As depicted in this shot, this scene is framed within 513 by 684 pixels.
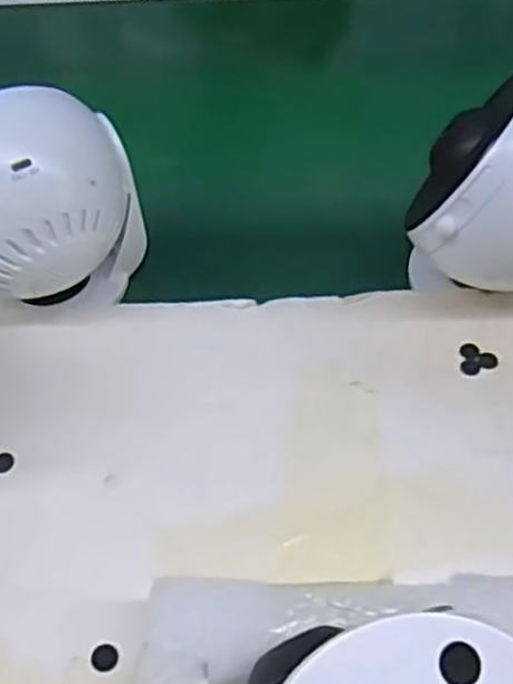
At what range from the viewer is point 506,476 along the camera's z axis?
0.358 meters

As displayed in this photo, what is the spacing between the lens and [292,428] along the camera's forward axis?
378 millimetres

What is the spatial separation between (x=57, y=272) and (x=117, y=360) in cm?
5.4

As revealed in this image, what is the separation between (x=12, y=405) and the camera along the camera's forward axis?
1.284 ft

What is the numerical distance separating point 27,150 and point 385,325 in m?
0.195

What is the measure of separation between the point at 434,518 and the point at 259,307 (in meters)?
0.140

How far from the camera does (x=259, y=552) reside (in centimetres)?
33.9

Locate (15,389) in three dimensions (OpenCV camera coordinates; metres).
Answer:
(-0.119, 0.023, 0.395)

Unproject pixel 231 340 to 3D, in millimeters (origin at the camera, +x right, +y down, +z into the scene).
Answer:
(-13, -1, 406)

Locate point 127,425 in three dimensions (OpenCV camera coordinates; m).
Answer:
(-0.061, 0.039, 0.381)

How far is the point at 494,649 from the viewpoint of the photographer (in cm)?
18.7

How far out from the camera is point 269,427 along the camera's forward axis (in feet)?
1.242

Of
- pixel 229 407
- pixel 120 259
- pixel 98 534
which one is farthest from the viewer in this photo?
pixel 120 259

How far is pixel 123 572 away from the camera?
33.6 cm

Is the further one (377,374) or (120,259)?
(120,259)

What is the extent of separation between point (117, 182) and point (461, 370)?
195mm

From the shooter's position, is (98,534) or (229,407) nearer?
(98,534)

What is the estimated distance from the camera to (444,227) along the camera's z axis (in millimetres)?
360

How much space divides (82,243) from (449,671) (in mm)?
272

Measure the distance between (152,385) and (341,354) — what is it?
0.095 meters

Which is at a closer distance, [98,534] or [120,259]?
[98,534]

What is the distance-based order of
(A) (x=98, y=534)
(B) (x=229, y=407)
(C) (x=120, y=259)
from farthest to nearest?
(C) (x=120, y=259) > (B) (x=229, y=407) > (A) (x=98, y=534)

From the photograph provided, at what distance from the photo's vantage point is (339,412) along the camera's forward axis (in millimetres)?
383
